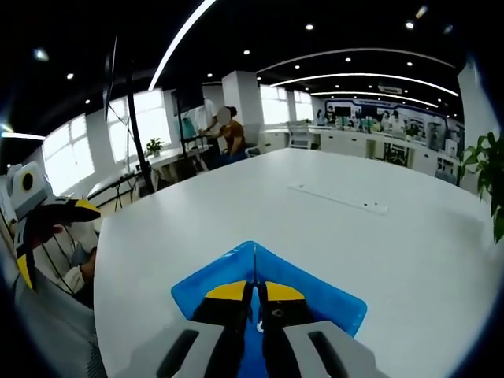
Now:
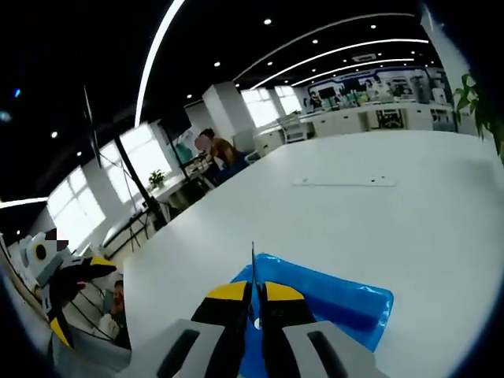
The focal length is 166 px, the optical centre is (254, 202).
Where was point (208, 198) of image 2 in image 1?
[201, 178]
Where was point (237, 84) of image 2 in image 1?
[259, 77]
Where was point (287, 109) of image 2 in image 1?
[299, 115]
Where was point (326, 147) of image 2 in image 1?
[328, 162]
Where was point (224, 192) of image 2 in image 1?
[218, 176]
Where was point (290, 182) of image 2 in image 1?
[286, 184]
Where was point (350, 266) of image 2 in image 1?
[328, 275]
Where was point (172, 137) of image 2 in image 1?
[182, 110]
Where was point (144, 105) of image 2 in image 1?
[164, 71]
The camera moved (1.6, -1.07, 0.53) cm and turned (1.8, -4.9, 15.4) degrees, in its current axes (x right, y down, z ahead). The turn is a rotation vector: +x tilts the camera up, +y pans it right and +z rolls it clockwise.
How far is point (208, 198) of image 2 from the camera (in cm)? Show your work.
Match in image 1: (201, 178)
Lens distortion: small
Corrected for the turn = (201, 178) rotated by (-1.8, 4.9, -15.4) degrees = (213, 196)
Shift in x = 213 - 208 = 5 px, too small to triangulate
Estimated depth ≈ 72.5 cm
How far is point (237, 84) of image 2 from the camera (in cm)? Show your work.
Match in image 1: (259, 77)
Lens distortion: too large to triangulate
Estimated depth ≈ 407.9 cm
